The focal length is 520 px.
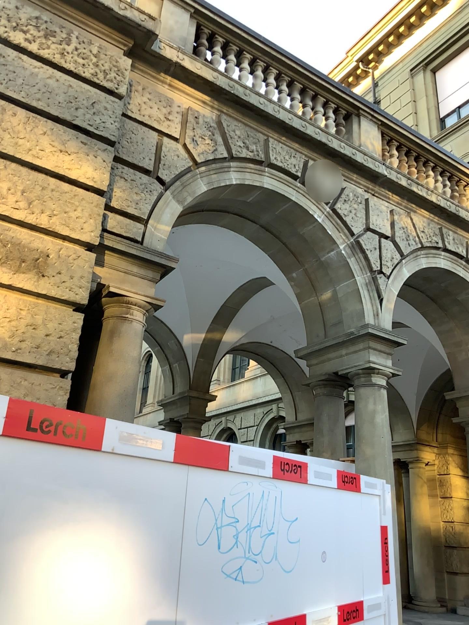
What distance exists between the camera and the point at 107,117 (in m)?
4.57

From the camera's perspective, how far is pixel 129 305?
14.3 ft

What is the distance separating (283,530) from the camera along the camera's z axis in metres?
3.52

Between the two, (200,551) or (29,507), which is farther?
(200,551)

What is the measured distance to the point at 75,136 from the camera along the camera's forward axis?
428 cm

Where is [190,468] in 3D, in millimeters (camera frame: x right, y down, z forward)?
(-239, 904, 2883)

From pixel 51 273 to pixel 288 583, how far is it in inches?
107

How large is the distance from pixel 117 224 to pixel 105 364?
117cm

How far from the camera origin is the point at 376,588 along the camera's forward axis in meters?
4.75

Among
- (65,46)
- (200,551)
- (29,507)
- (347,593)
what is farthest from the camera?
(65,46)

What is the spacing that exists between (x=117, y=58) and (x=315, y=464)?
396 centimetres

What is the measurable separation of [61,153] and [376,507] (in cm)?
420

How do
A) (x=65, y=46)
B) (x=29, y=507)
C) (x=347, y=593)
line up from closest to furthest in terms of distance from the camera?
(x=29, y=507), (x=347, y=593), (x=65, y=46)

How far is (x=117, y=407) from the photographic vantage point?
4.08 meters

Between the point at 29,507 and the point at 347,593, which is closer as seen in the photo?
the point at 29,507

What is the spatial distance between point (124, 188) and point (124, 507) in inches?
116

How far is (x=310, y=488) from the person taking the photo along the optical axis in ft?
12.8

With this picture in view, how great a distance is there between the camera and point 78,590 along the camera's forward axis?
7.06ft

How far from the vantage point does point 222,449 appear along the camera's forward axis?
3068mm

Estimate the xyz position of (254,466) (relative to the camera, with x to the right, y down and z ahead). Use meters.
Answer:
(0.13, 1.04, 3.36)

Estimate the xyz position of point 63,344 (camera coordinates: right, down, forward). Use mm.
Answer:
(-1211, 273, 3697)

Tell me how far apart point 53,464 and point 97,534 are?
396mm
